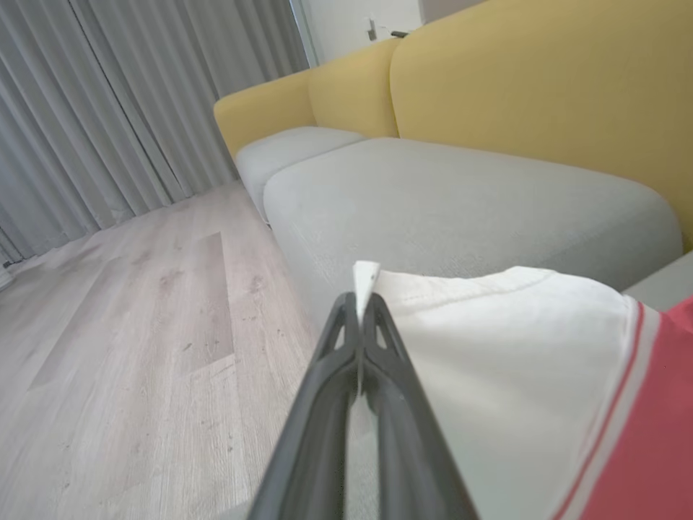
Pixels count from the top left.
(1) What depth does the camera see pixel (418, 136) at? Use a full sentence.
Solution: Seen from the camera, pixel (418, 136) lies at a depth of 1.29 m.
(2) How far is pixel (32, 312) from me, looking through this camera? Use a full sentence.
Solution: The distance from the camera to pixel (32, 312) is 1.80 m.
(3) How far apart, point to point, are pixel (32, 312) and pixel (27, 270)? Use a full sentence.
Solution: A straight line from pixel (32, 312) to pixel (27, 270) would be 1.10 m long.
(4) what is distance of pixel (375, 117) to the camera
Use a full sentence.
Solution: Along the camera's viewing axis, pixel (375, 117) is 1.53 m out.
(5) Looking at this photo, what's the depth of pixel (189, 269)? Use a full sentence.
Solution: The camera sees pixel (189, 269) at a depth of 1.70 m.
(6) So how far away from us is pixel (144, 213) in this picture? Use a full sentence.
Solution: The z-distance from the camera to pixel (144, 213) is 3.11 m.
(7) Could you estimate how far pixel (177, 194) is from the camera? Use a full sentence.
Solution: Looking through the camera, pixel (177, 194) is about 3.15 m away.
